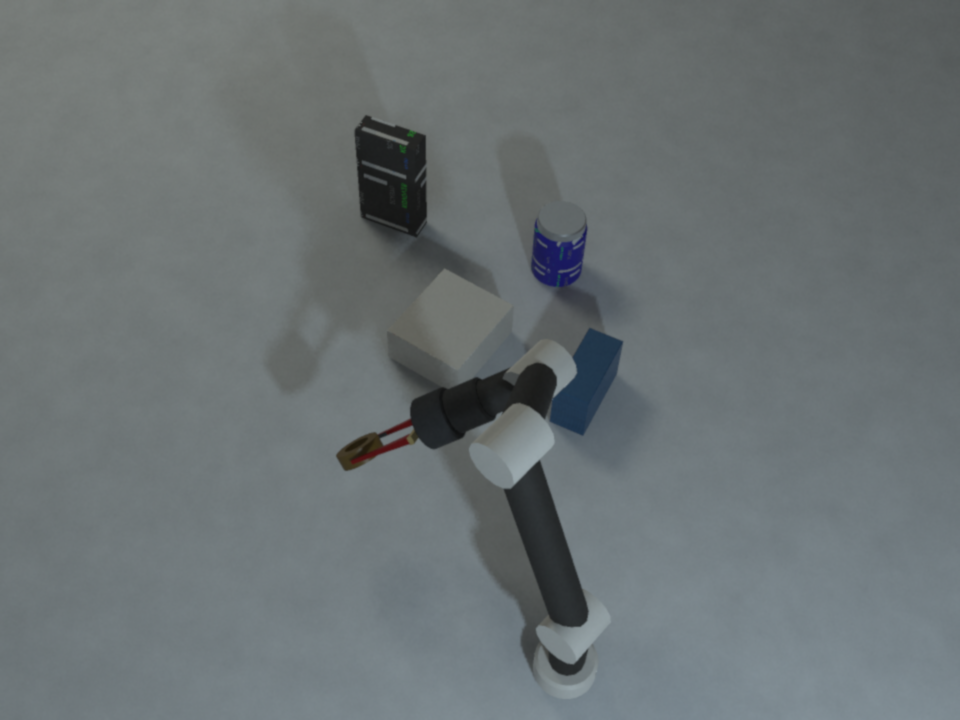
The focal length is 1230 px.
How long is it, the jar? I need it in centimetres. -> about 13 centimetres
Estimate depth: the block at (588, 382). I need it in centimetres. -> about 161 centimetres
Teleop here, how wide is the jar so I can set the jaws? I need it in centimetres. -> about 7 centimetres
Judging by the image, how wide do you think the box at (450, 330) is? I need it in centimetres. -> about 13 centimetres
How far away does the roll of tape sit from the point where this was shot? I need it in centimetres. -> about 144 centimetres
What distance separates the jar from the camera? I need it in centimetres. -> about 173 centimetres
